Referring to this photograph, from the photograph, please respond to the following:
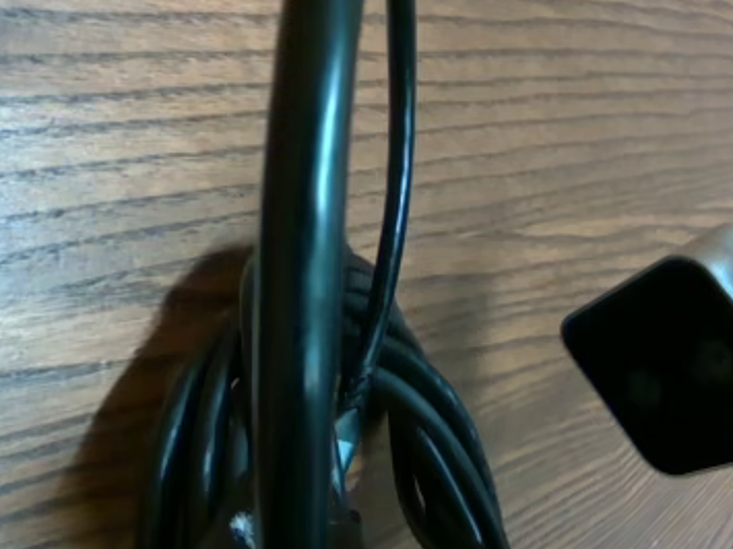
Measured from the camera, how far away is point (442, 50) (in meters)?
0.204

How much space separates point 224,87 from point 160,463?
79 millimetres

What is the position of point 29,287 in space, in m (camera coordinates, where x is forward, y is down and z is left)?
(0.111, 0.002, 0.058)

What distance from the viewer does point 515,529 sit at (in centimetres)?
22.1

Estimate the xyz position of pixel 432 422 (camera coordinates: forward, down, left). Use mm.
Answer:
(154, 33, -14)

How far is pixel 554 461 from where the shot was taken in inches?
9.51

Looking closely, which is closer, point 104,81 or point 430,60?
point 104,81

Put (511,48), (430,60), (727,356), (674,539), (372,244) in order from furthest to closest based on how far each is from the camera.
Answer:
(674,539) > (511,48) > (430,60) > (372,244) > (727,356)

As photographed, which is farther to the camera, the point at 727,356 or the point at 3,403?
the point at 727,356

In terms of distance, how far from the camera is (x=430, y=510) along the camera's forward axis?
0.518ft

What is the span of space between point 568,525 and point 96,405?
189mm

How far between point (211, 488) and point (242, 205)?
0.199ft

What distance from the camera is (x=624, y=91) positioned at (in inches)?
11.91

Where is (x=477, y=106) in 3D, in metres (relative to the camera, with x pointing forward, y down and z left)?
(0.217, -0.053, -0.035)

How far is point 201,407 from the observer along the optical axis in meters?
0.121

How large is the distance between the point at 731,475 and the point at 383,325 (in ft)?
1.074

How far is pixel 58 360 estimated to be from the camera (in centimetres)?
11.4

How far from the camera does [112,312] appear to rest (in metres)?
0.122

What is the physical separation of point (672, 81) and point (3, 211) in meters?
0.329

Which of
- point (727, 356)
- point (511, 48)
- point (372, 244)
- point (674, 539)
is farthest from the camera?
point (674, 539)

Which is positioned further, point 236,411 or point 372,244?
point 372,244

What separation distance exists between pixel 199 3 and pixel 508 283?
0.133 meters

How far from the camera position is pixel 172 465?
117 mm
